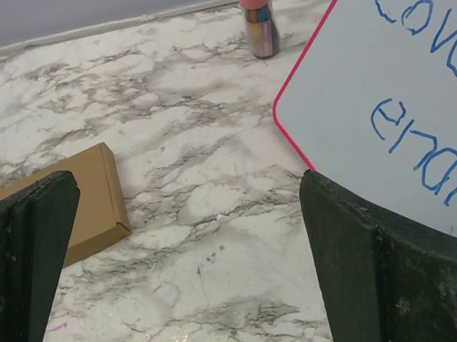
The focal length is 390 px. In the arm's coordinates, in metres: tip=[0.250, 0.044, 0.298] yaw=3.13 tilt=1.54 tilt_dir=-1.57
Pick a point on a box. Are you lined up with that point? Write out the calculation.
Box: at (102, 223)
Going straight down, the gripper lands at: (281, 329)
Error right in the image ≈ -0.189 m
Error up in the image ≈ 0.117 m
Image right, in the arm's axes = (cos(yaw), sin(yaw)) = (cos(3.13), sin(3.13)) = (-1.000, 0.012)
Image up, in the arm's axes = (-sin(yaw), cos(yaw)) = (-0.012, -1.000)
Move = error right · image right + error up · image up = -0.189 · (-1.000, 0.012) + 0.117 · (-0.012, -1.000) = (0.188, -0.119) m
Target = tip + move = (0.250, 0.044) + (0.188, -0.119) = (0.438, -0.075) m
Distance to move = √(0.188² + (-0.119)²) = 0.222 m
Lined up (within 0.02 m)? 0.222 ≥ 0.02, so no
